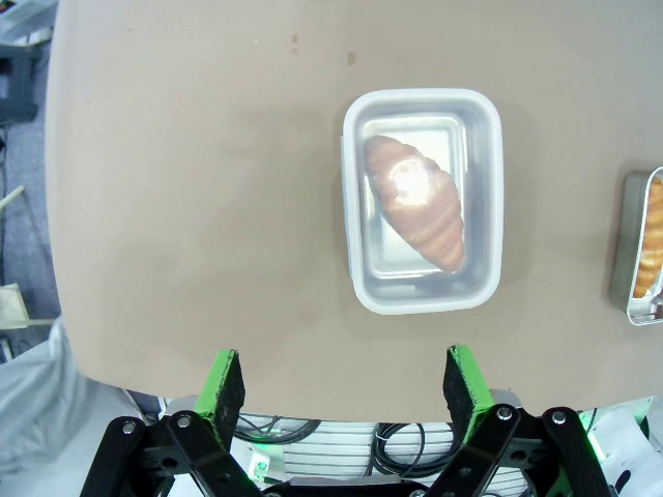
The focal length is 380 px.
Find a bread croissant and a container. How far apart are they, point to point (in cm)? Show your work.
Bread croissant: pixel (415, 192), depth ≈ 31.0 cm
Container: pixel (452, 124), depth ≈ 33.5 cm
Offset across the image ≈ 8.5 cm
Depth offset = 33.5 - 31.0 = 2.5 cm
Total distance = √(offset across the image² + depth offset²) = √(8.5² + 2.5²) = 8.9 cm
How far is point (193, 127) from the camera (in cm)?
34.9
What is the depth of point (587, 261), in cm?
36.6
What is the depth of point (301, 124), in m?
0.344
